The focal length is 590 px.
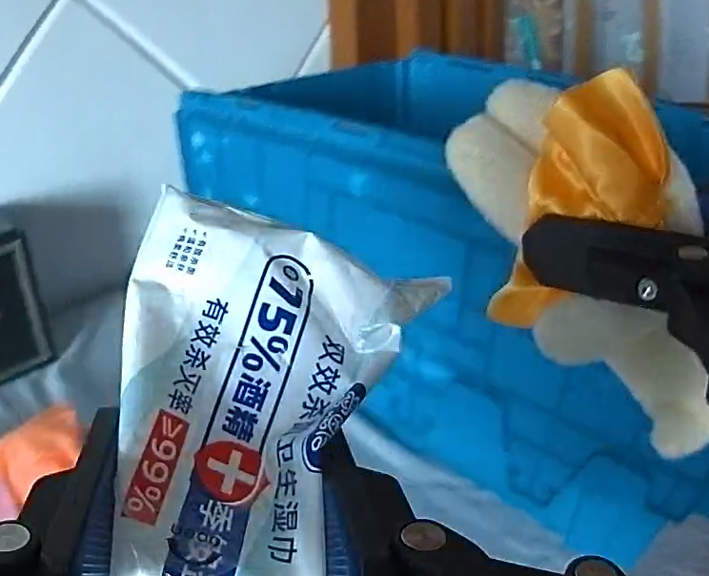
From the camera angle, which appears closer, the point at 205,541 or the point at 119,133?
the point at 205,541

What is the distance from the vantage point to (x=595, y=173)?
0.444 feet

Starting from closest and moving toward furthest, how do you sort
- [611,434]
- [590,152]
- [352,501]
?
[352,501] < [590,152] < [611,434]

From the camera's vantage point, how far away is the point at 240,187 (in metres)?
0.522

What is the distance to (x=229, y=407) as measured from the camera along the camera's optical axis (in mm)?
110

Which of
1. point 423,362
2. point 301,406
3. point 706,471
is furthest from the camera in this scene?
point 423,362

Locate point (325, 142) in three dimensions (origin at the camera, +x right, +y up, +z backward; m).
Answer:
(-0.020, 0.110, -0.439)

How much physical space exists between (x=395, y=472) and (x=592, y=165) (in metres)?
0.451

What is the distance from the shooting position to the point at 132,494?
95mm

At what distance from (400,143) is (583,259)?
0.934 feet

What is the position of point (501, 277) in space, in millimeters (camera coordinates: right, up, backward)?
(94, 6, -364)

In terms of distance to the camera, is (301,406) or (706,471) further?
(706,471)

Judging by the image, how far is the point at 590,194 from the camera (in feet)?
0.452

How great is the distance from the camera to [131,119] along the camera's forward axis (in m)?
0.761

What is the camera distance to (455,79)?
2.526 feet

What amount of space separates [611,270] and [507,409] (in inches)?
11.48

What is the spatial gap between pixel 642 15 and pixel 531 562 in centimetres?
152.7

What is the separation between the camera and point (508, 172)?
5.95 inches

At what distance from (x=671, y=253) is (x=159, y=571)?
0.403 feet

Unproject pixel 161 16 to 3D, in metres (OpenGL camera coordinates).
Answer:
(-0.259, 0.387, -0.738)

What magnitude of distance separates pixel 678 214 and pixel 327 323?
10.1cm

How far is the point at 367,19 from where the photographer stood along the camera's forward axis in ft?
2.998

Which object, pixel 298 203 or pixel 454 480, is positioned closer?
pixel 298 203
